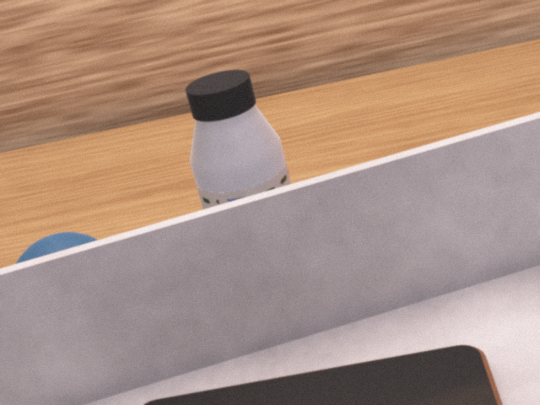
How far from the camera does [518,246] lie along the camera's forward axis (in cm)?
42.6

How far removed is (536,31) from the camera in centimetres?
73.7

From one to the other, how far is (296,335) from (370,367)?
0.052 metres

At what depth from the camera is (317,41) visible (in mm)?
741

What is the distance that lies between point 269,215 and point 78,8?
39.8cm

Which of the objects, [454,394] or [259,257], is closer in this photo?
[454,394]

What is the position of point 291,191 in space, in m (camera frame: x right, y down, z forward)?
(0.009, -0.004, 0.393)

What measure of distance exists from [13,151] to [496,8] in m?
0.399

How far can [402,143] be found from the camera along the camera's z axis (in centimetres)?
59.8

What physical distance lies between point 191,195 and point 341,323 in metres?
0.203

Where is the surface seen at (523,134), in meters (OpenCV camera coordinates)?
(0.109, -0.029, 0.404)

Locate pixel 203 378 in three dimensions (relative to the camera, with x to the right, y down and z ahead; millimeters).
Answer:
(-29, 77, 411)

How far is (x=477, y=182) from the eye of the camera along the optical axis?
409 mm

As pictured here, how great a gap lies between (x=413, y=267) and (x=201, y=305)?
9.6 centimetres

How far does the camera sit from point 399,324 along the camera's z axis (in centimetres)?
41.5

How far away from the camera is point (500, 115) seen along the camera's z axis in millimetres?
604

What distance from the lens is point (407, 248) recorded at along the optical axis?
41.5cm

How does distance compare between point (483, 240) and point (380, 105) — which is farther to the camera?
point (380, 105)

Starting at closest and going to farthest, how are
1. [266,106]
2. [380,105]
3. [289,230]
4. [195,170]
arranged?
[289,230]
[195,170]
[380,105]
[266,106]

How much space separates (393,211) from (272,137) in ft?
0.219

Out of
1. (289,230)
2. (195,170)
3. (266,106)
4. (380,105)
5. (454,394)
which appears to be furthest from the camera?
(266,106)

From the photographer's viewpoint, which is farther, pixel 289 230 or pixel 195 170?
pixel 195 170

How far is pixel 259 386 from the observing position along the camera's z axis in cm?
38.4
